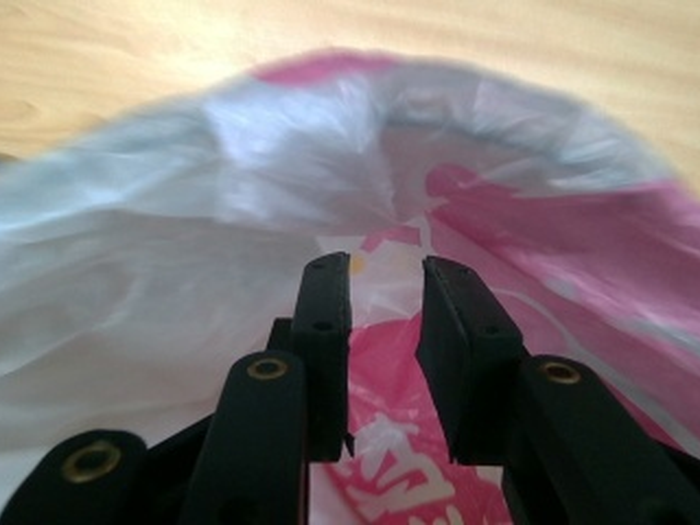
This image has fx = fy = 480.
[request] In this image, which is closer: point 622,429 or point 469,51?
[reply] point 622,429
[request] In this image, which is closer: point 342,49 or point 289,412?
[reply] point 289,412
[request] In this image, which is closer: point 27,36 or point 464,449?
[reply] point 464,449
[request] How much is the distance from point 31,152 to point 464,449?
[reply] approx. 35.6 centimeters
[request] Work out how far point 289,412 is from point 27,36.
[reply] approx. 37.8 centimeters
[request] the depth at point 31,152?
[reply] approx. 32.4 centimeters
